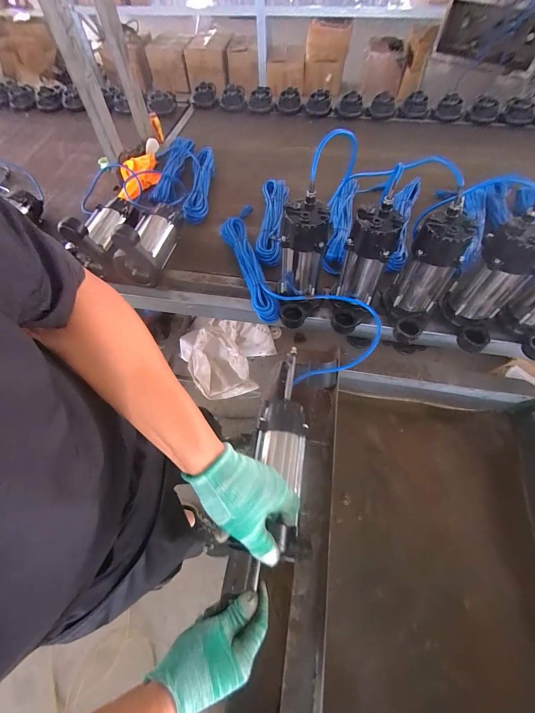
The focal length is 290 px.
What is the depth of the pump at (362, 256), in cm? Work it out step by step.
Endpoints: (387, 195), (343, 334)
True span: about 30.9 cm
Span in pixels = sqrt((387 - 343)^2 + (334 - 195)^2) = 146 px
Distance from the camera = focal length * true span / span in pixels = 290 * 30.9 / 146 = 61.4 cm
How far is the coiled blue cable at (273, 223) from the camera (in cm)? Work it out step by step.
Endpoints: (277, 180), (266, 266)
True span: about 26.2 cm
Span in pixels = sqrt((277 - 266)^2 + (266 - 180)^2) = 87 px
Distance from the camera = focal length * true span / span in pixels = 290 * 26.2 / 87 = 87.3 cm
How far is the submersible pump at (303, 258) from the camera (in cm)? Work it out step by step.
Endpoints: (306, 193), (300, 325)
True span: about 28.6 cm
Span in pixels = sqrt((306 - 300)^2 + (325 - 193)^2) = 132 px
Distance from the camera = focal length * true span / span in pixels = 290 * 28.6 / 132 = 62.8 cm
